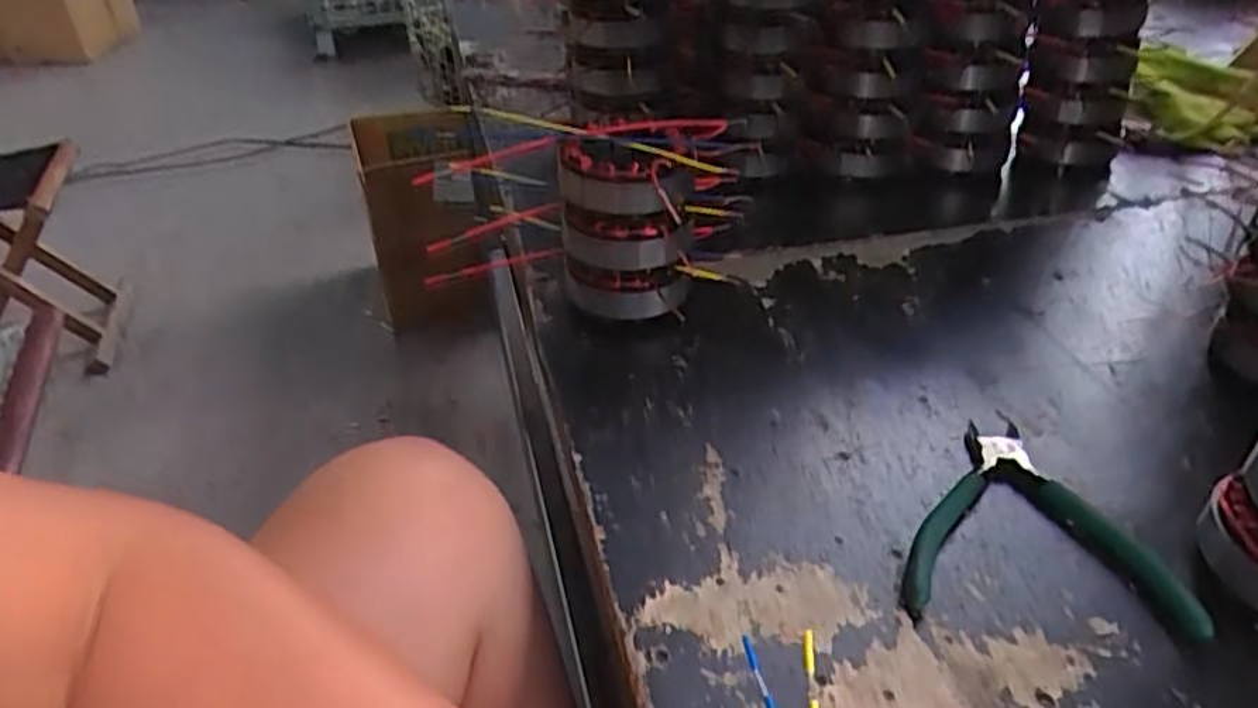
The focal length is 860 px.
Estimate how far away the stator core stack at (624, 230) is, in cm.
58.7
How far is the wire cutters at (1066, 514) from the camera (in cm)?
45.1
